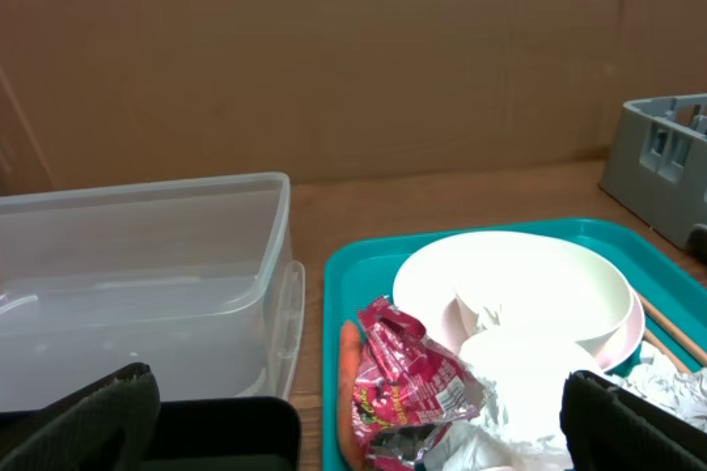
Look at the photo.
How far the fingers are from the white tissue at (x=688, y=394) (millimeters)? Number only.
239
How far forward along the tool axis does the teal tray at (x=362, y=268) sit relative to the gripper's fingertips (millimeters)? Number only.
291
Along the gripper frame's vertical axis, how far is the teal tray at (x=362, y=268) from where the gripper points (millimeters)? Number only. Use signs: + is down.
140
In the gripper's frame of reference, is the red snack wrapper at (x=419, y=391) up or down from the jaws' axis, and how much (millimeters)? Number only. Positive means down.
119
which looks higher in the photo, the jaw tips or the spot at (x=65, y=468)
The jaw tips
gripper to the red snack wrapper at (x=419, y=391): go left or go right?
right
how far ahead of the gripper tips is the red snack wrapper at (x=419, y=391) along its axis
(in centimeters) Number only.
11.3
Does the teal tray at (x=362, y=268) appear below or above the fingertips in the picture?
Above
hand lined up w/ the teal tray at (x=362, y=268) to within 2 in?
No
